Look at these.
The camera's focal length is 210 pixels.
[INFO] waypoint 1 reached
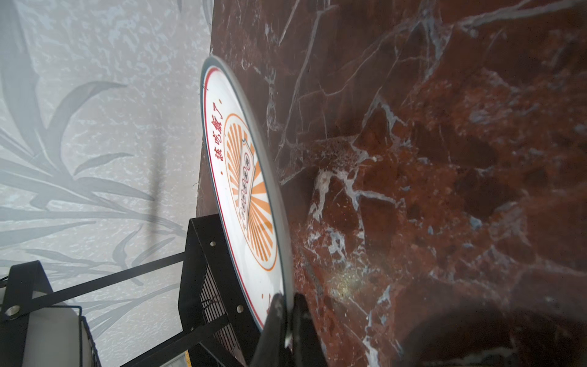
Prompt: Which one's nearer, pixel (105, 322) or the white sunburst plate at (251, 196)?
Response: Comparing pixel (105, 322) with the white sunburst plate at (251, 196), the nearer to the camera is the white sunburst plate at (251, 196).

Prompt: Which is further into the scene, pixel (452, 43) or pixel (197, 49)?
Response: Out of pixel (452, 43) and pixel (197, 49), the one further from the camera is pixel (197, 49).

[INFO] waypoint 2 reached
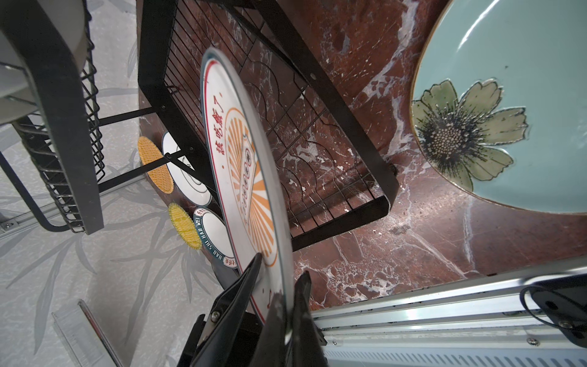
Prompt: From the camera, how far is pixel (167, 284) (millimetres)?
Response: The range from the camera to pixel (167, 284) is 761 millimeters.

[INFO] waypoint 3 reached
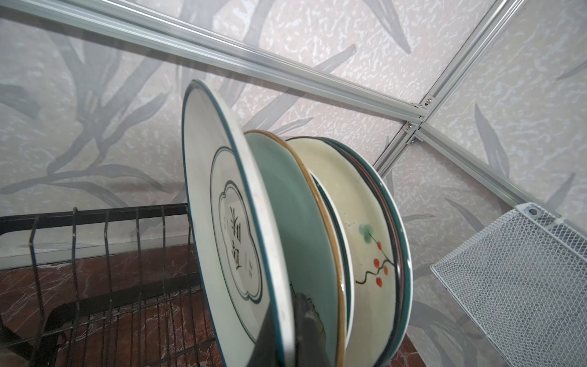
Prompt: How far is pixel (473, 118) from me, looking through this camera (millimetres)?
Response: From the viewpoint of this photo, pixel (473, 118) is 449 millimeters away.

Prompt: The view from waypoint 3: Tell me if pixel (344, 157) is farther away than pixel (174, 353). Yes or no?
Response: No

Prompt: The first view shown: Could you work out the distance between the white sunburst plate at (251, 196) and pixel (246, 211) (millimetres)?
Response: The Euclidean distance from the white sunburst plate at (251, 196) to pixel (246, 211) measures 21 millimeters.

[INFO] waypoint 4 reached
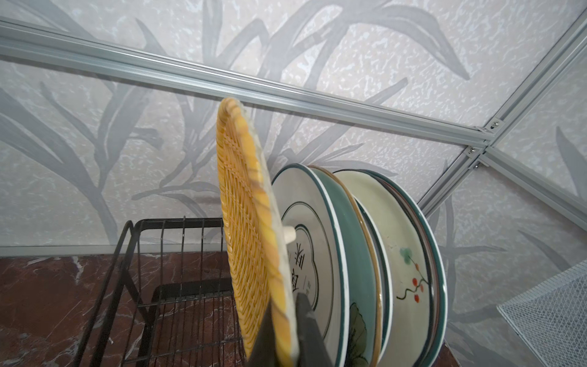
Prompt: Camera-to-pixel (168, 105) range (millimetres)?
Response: The camera sees pixel (168, 105) at a depth of 331 millimeters.

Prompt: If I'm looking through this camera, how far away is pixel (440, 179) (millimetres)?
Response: The distance between the camera and pixel (440, 179) comes out to 572 millimeters.

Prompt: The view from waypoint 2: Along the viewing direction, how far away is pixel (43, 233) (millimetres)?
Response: Seen from the camera, pixel (43, 233) lies at a depth of 662 millimeters.

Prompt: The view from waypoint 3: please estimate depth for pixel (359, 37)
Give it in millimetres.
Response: Seen from the camera, pixel (359, 37) lies at a depth of 349 millimeters.

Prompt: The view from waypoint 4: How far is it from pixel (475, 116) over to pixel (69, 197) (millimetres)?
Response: As the crow flies, pixel (475, 116) to pixel (69, 197) is 861 millimeters.

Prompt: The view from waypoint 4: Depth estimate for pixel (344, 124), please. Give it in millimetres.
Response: Pixel (344, 124) has a depth from the camera of 418 millimeters.

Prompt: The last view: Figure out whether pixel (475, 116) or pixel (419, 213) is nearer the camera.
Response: Of pixel (419, 213) and pixel (475, 116), the shallower in depth is pixel (419, 213).

